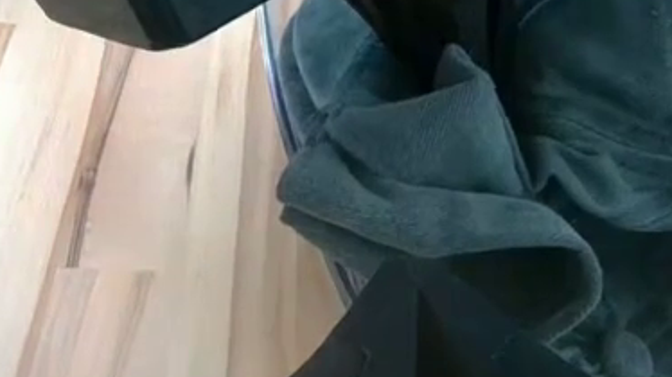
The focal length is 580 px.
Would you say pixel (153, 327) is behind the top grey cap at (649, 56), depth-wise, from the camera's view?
yes
